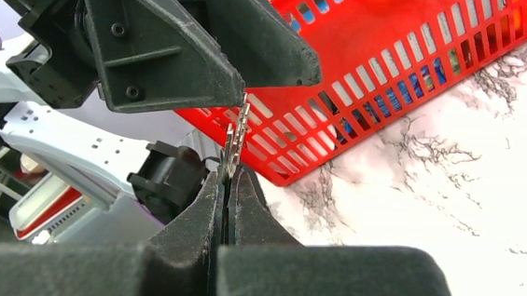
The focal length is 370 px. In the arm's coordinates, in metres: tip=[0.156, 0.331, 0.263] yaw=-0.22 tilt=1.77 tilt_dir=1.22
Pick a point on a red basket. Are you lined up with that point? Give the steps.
Red basket: pixel (412, 30)
Spot straight below the gripper: below the image
Gap right in the image ≈ 0.128 m
Gap up in the image ≈ 0.249 m
Image right, in the arm's axes = (cos(yaw), sin(yaw)) = (cos(-0.22), sin(-0.22)) = (0.976, -0.218)
Image up, in the arm's axes = (-sin(yaw), cos(yaw)) = (0.218, 0.976)
Move = gap right * image right + gap up * image up = 0.128 * (0.976, -0.218) + 0.249 * (0.218, 0.976) = (0.179, 0.215) m
Target = tip + move = (0.156, 0.331) + (0.179, 0.215) = (0.335, 0.546) m
Length of the move = sqrt(0.179^2 + 0.215^2) = 0.280 m
Lined up (within 0.02 m)? 0.280 >= 0.02, so no
